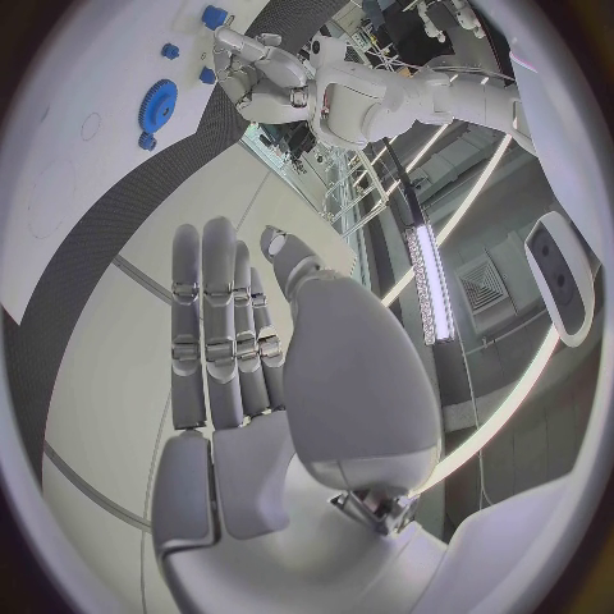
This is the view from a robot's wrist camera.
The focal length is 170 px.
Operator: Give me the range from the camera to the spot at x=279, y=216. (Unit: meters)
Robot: 1.23 meters
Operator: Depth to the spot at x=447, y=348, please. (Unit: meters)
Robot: 1.60 meters
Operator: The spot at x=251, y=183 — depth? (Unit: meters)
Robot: 1.10 meters
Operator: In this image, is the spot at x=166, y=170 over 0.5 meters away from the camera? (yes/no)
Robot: no
